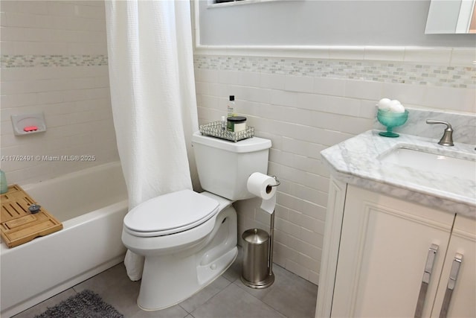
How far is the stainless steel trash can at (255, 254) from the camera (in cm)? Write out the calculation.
Edges: (257, 228), (257, 288)
Actual size ≈ 32.7 cm
Size in pixels = 288 - 228 = 60 px
Focal length ≈ 330 px
Distance from the camera = focal length × actual size / size in pixels = 330 × 32.7 / 60 = 179.9 cm
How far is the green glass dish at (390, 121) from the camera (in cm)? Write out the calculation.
Edges: (376, 117), (408, 117)
Actual size ≈ 12.7 cm
Size in pixels = 408 - 376 = 32 px
Distance from the camera = focal length × actual size / size in pixels = 330 × 12.7 / 32 = 131.0 cm
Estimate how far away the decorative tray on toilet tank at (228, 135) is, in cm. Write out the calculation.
Edges: (199, 126), (253, 136)
Actual size ≈ 30.2 cm
Size in pixels = √((253 - 199)² + (136 - 126)²) = 55 px
Distance from the camera = focal length × actual size / size in pixels = 330 × 30.2 / 55 = 181.2 cm
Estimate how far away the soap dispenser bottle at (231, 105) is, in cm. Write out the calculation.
Edges: (231, 95), (231, 116)
Actual size ≈ 12.1 cm
Size in pixels = 116 - 95 = 21 px
Distance from the camera = focal length × actual size / size in pixels = 330 × 12.1 / 21 = 190.1 cm
